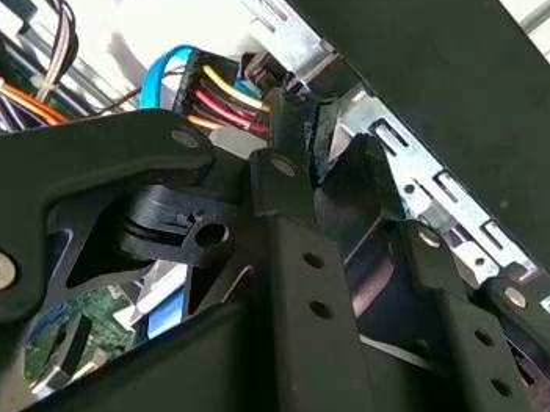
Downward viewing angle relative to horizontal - 59°
